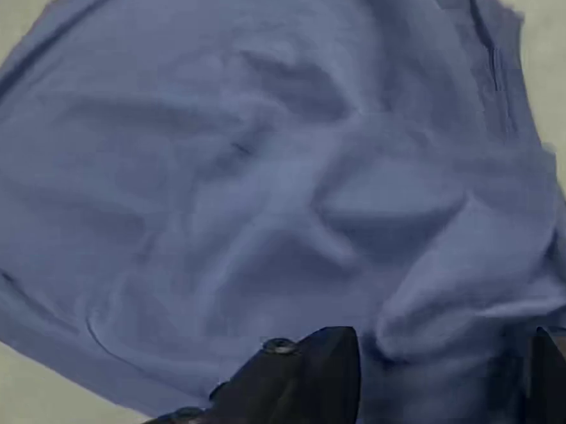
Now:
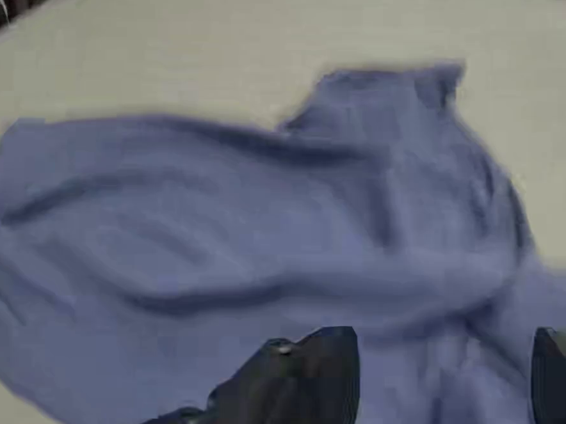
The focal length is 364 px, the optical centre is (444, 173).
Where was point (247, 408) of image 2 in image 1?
on the gripper
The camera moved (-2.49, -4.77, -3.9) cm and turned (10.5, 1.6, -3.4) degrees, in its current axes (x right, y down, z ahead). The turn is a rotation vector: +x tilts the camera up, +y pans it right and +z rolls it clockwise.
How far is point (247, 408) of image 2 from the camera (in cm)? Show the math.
Same point in image 1: it moves with the camera, so can't triangulate
Depth: about 5.7 cm
